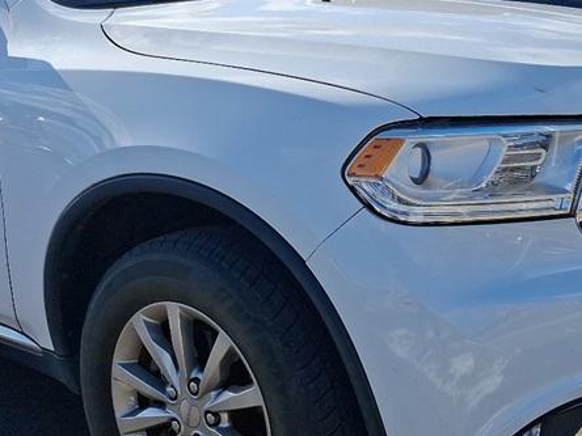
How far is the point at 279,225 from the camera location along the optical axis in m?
2.02

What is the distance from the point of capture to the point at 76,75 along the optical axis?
244 cm

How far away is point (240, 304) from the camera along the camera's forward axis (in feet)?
6.88

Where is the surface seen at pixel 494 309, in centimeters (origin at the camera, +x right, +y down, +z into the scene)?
(38, 17, 188)

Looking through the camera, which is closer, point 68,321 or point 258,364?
point 258,364

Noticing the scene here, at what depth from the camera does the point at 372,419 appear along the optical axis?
6.58 feet

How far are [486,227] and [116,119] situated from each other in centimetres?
93

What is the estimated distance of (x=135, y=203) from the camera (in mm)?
2454

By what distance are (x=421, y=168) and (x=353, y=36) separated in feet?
1.68

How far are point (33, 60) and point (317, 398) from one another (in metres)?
1.20

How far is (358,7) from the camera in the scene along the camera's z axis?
2.77m

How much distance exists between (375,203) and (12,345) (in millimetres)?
1338

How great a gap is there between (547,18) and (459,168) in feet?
2.84

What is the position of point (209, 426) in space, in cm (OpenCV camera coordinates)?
(-19, 49, 229)

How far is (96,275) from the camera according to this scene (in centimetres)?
266

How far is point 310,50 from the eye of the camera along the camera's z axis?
222 cm

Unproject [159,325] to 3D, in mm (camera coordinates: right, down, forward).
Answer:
(-316, 257, 2344)

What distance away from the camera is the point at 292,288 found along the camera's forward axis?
2092 millimetres

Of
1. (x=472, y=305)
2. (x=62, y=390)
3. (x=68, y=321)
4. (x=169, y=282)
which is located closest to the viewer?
(x=472, y=305)

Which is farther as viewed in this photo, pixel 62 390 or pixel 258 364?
pixel 62 390

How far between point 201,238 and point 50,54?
0.71 metres

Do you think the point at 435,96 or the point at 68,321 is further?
the point at 68,321

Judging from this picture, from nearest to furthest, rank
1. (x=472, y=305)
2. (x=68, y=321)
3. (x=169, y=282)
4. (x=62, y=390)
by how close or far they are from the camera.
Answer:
(x=472, y=305)
(x=169, y=282)
(x=68, y=321)
(x=62, y=390)
